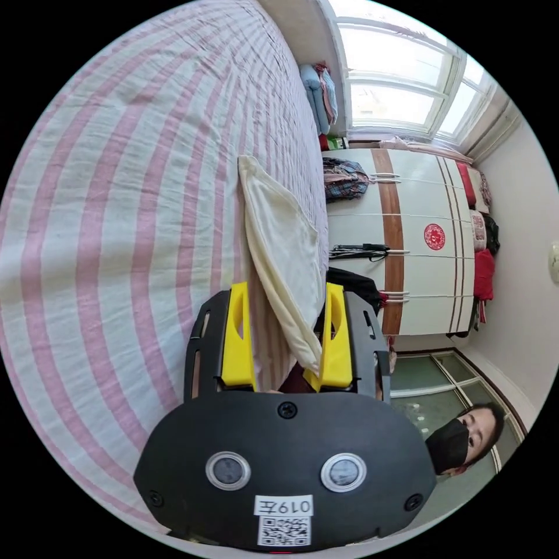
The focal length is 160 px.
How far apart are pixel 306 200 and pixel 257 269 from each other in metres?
0.815

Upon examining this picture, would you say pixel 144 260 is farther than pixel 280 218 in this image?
No

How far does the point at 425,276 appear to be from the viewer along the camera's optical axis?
2564 millimetres

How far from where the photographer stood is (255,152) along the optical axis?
1.120 feet

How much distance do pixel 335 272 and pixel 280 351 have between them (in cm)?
280.2

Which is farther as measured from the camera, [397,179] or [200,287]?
[397,179]

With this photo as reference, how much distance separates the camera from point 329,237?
10.588 feet

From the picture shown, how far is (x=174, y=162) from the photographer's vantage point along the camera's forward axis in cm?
15.0

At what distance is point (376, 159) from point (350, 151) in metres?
0.611

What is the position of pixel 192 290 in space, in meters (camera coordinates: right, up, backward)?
(-0.123, -0.011, -0.206)

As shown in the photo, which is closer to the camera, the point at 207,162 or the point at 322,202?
the point at 207,162

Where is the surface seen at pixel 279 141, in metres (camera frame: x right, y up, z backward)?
(-0.007, 0.529, -0.480)

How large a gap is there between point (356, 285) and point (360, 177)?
218.4 centimetres

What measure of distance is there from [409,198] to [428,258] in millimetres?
1317

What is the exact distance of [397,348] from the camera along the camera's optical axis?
141.98 inches

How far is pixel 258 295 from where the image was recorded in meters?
0.360

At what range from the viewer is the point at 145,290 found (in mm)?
141

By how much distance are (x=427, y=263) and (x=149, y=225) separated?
12.920 ft

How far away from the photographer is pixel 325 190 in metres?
2.750

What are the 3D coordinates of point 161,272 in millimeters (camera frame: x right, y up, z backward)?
(-140, 13, -160)

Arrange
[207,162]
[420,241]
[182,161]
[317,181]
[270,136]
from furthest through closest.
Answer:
[420,241] > [317,181] > [270,136] > [207,162] > [182,161]

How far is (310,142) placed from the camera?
1.206 m

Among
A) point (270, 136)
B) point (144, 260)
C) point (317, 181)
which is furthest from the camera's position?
point (317, 181)
